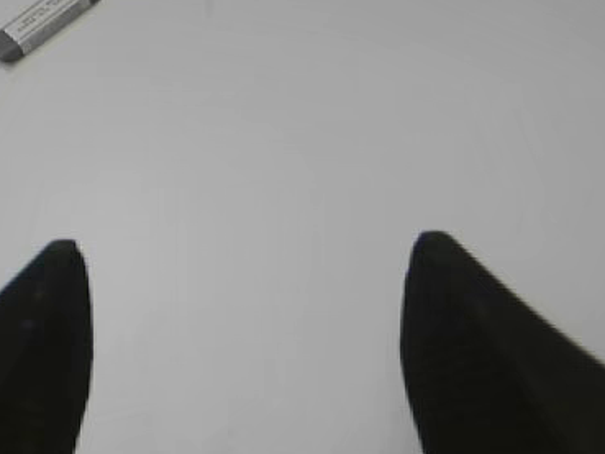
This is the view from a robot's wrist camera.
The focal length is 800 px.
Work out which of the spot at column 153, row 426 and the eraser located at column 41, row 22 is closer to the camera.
The spot at column 153, row 426.
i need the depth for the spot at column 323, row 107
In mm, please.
385 millimeters.
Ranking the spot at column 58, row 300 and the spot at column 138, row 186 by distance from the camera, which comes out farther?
The spot at column 138, row 186.
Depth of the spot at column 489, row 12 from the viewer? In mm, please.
404 millimeters.
